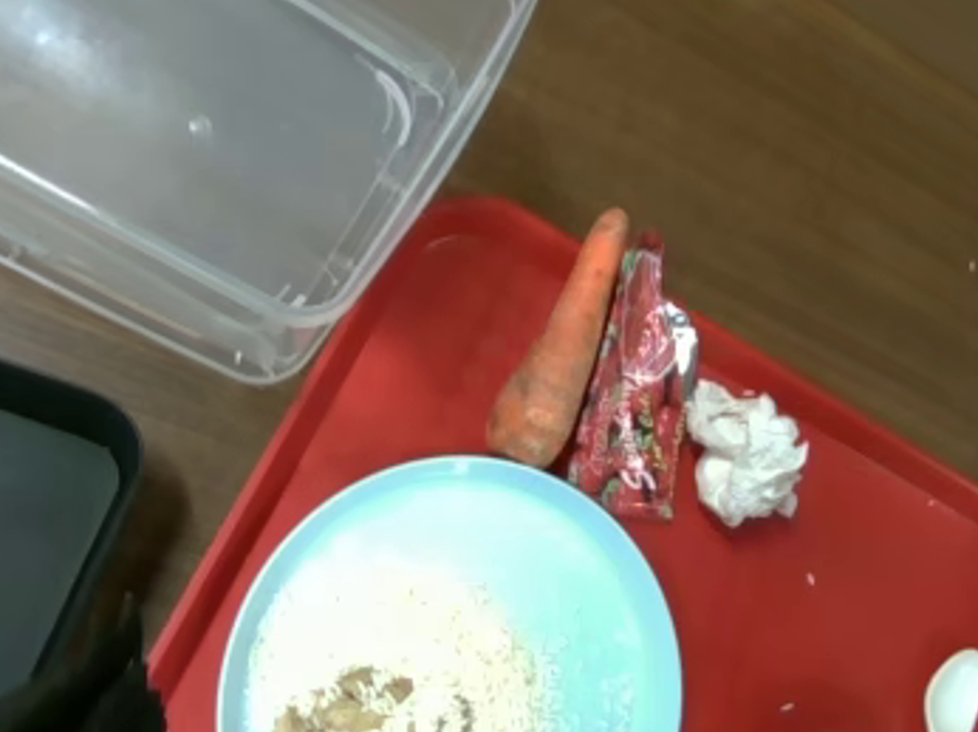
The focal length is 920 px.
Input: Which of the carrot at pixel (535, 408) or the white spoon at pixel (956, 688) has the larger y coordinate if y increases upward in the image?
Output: The carrot.
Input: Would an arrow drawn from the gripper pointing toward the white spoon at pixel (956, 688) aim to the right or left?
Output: Right.
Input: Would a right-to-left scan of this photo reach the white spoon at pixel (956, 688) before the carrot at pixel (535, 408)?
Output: Yes.
